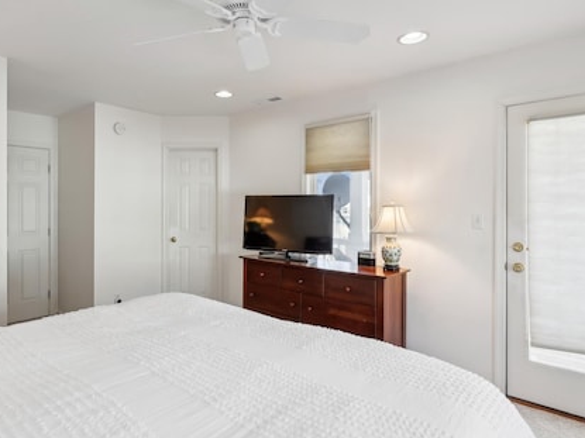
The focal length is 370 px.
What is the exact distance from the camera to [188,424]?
3.16 ft

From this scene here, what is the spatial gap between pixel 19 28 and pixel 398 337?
348 cm

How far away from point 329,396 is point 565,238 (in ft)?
7.42

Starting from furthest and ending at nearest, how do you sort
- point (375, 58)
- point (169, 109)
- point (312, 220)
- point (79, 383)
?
point (169, 109) > point (312, 220) > point (375, 58) > point (79, 383)

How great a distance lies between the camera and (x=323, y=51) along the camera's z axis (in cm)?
265

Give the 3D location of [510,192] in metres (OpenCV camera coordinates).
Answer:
(1.52, -0.20, 2.82)

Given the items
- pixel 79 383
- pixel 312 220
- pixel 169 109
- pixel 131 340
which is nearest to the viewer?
pixel 79 383

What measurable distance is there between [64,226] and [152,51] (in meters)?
2.76

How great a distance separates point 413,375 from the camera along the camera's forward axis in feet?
4.40

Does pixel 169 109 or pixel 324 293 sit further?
pixel 169 109

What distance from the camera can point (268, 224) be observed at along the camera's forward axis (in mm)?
3699

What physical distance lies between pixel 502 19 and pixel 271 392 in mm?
2432

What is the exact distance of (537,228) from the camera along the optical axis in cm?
274

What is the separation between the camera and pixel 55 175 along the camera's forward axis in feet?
14.0

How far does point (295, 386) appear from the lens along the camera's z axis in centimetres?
121

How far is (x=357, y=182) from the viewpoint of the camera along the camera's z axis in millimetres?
3648

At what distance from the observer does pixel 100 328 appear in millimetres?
1676

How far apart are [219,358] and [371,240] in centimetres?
232

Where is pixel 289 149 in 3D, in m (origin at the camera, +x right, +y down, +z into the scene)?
(-0.06, -0.75, 3.96)

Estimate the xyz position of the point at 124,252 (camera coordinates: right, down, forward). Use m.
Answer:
(-1.94, 0.38, 4.02)

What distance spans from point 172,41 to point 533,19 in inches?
86.7

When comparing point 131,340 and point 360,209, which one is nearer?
point 131,340
